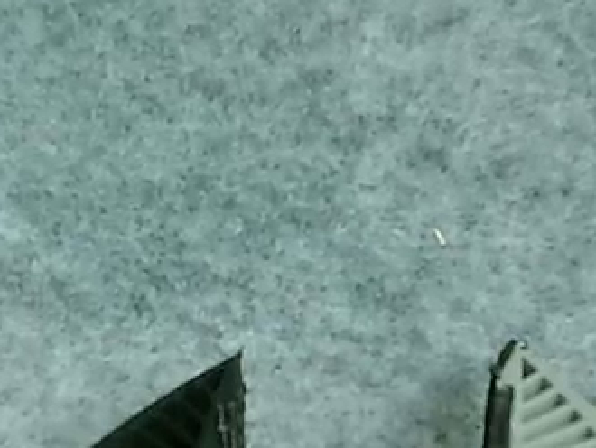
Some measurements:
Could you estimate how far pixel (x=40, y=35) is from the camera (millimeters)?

The camera is 124 millimeters from pixel (x=40, y=35).

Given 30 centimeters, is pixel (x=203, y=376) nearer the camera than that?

Yes.

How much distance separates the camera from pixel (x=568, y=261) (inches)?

5.2 inches.

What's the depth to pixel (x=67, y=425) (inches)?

5.3 inches.

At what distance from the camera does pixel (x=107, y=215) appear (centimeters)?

It's 12.8 centimeters away.

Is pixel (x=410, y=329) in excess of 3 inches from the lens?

Yes.

